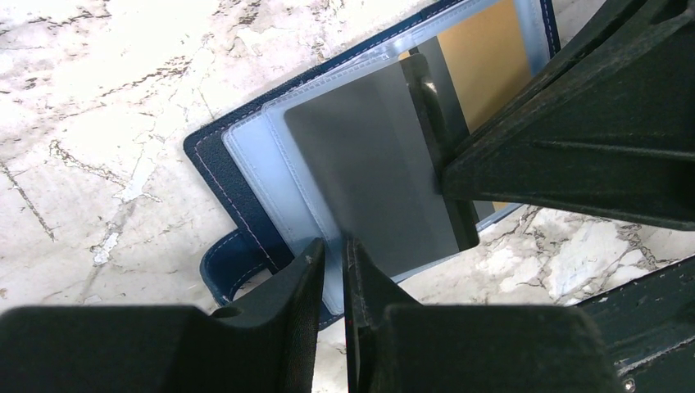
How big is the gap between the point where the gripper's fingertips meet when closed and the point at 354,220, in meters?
0.01

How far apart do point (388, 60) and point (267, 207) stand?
74mm

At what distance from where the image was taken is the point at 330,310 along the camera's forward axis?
0.16 m

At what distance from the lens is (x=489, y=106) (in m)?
0.15

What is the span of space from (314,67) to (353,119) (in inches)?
0.99

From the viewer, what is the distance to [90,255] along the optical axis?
0.437 ft

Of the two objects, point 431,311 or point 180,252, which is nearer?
point 431,311

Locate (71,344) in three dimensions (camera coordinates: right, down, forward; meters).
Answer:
(-0.025, 0.013, 0.031)

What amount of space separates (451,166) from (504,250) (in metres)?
0.08

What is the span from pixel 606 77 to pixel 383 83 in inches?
2.81

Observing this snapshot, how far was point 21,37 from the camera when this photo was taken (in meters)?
0.11

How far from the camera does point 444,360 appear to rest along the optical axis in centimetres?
3.1

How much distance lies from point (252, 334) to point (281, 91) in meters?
0.11

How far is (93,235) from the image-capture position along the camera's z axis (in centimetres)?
13.2

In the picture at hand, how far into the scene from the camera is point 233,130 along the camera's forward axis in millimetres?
131

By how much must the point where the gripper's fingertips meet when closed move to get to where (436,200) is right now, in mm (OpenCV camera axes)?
(45, -19, 6)

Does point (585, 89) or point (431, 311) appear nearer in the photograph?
point (431, 311)

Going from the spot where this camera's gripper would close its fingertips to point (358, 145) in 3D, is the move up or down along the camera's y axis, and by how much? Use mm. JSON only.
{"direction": "up", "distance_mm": 40}

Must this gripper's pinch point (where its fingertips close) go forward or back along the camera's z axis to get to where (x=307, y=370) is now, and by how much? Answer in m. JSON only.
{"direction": "back", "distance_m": 0.056}

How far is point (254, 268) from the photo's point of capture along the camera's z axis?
0.15 meters

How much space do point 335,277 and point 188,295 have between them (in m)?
0.06

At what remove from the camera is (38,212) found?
0.410 ft

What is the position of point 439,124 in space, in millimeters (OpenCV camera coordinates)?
(37, -32, 148)

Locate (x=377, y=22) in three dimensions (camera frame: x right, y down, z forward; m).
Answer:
(0.011, -0.071, 0.140)

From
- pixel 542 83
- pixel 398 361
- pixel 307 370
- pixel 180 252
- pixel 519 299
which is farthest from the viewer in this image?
pixel 519 299

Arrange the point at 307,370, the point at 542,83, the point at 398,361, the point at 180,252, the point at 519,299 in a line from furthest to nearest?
the point at 519,299
the point at 180,252
the point at 542,83
the point at 307,370
the point at 398,361
